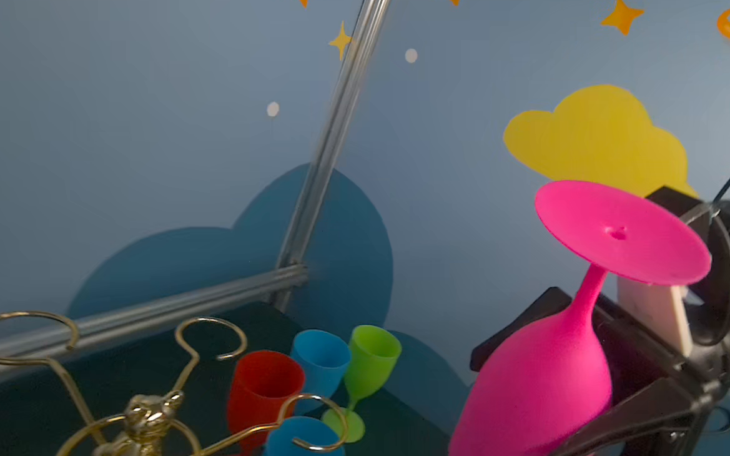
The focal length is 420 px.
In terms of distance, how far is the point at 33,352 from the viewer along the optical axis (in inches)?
23.06

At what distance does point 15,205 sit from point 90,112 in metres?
0.122

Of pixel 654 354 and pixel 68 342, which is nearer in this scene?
pixel 654 354

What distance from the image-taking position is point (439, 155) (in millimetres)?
808

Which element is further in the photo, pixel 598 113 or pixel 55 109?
pixel 598 113

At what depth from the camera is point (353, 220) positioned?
0.921 metres

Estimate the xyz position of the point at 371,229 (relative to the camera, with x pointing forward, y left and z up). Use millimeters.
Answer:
(901, -21, -7)

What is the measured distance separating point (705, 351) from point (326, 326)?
823 mm

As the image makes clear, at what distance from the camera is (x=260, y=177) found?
0.828 m

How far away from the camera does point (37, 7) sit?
0.477m

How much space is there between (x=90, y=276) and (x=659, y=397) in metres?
0.697

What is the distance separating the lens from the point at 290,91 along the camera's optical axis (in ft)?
2.569

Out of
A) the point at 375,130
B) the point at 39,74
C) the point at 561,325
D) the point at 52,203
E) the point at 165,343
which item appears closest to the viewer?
the point at 561,325

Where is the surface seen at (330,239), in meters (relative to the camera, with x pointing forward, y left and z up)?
(0.956, 0.066, -0.027)

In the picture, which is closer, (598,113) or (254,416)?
(254,416)

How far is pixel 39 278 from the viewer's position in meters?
0.608

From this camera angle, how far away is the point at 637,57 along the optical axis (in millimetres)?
619

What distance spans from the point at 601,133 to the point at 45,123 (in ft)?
2.457

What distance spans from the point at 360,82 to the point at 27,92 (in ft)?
1.692

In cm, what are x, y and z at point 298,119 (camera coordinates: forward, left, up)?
(83.3, 11.6, 18.7)

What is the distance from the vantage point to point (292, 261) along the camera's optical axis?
3.258ft

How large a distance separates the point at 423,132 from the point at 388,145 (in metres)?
0.080

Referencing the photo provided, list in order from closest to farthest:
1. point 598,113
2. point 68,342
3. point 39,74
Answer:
1. point 39,74
2. point 68,342
3. point 598,113
